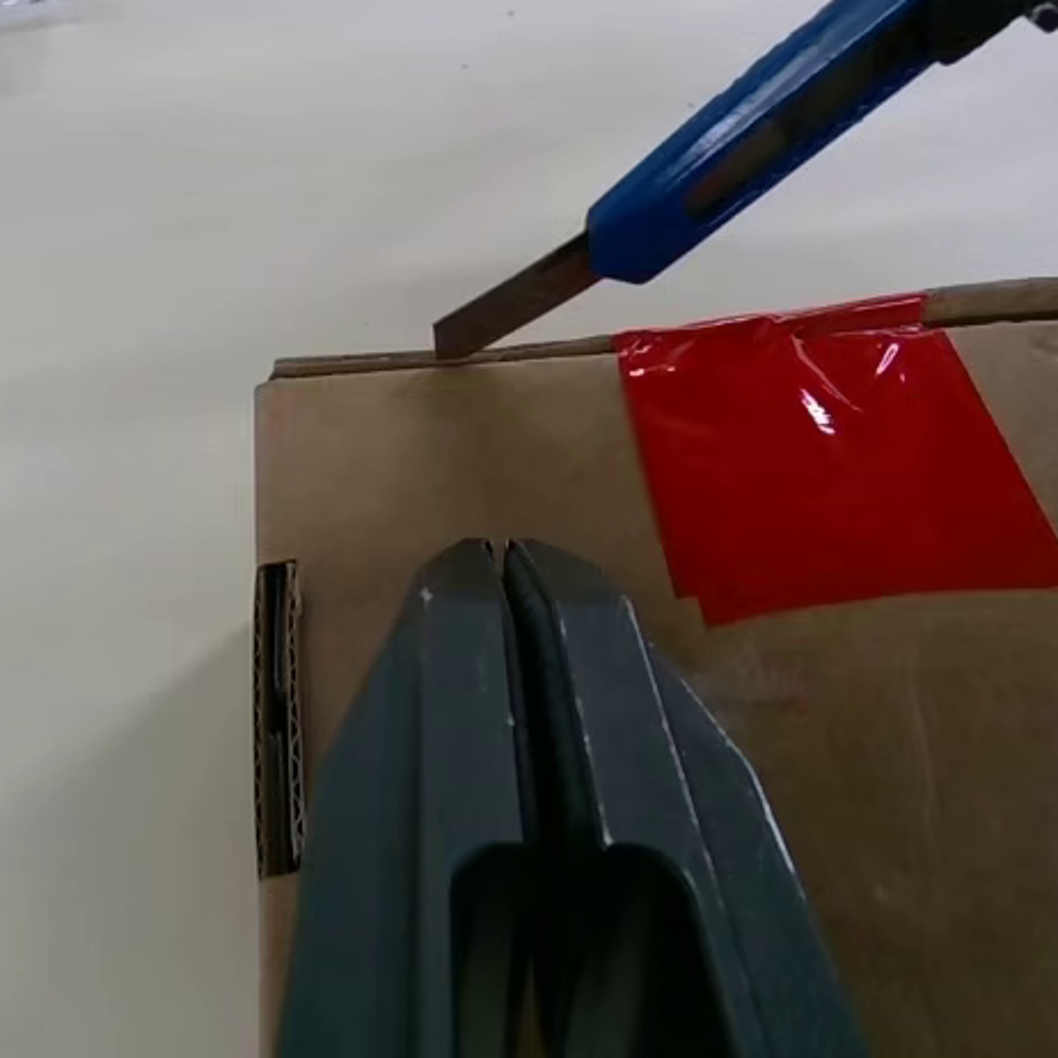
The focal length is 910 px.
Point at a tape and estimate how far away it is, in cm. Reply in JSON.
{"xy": [834, 452], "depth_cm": 11.6}
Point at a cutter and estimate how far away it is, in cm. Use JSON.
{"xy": [809, 83], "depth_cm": 10.0}
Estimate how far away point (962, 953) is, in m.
0.084
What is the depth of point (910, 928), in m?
0.085
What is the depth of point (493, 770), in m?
0.061
